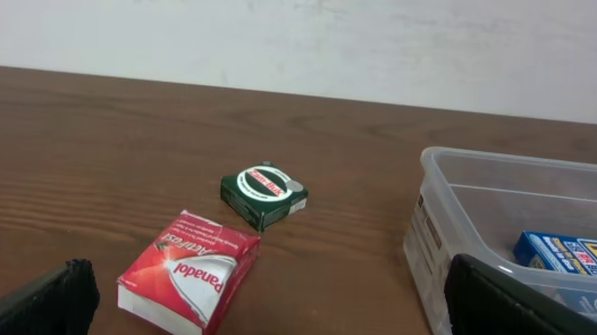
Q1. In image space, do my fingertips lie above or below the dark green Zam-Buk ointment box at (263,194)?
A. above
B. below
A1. B. below

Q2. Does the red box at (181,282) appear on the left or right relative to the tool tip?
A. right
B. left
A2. B. left

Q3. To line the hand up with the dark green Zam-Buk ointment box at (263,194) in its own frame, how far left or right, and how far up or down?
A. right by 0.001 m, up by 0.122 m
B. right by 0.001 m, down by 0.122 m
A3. B. right by 0.001 m, down by 0.122 m

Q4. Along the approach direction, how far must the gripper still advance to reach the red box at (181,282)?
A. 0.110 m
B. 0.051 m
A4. A. 0.110 m

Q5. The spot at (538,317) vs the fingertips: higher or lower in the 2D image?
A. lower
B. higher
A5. A. lower

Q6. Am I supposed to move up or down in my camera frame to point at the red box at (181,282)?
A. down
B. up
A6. A. down

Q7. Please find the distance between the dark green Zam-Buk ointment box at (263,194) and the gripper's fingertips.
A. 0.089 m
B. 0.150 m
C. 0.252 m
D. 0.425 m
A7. C. 0.252 m

